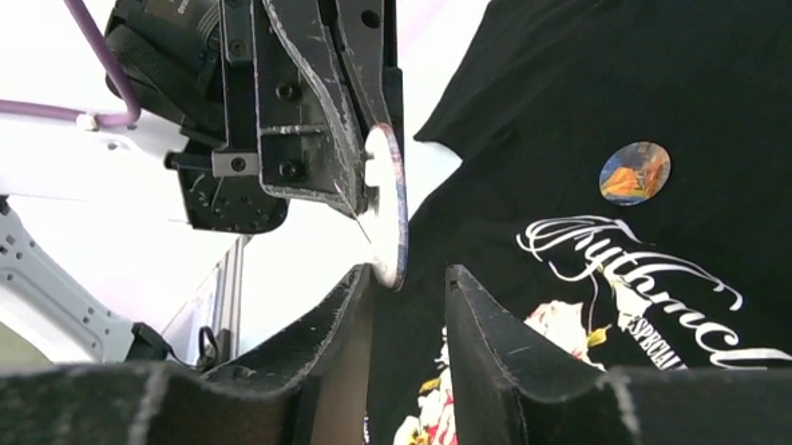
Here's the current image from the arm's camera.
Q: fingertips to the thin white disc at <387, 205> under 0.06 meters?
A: Yes
